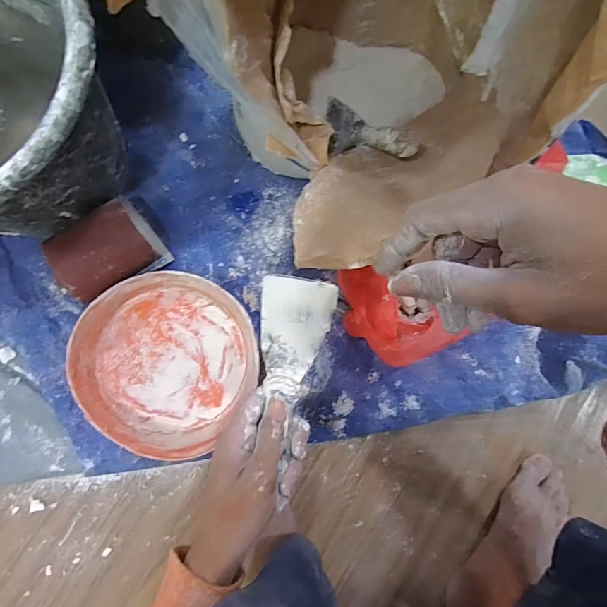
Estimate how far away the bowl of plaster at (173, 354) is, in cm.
48.8
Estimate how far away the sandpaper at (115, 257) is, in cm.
47.7
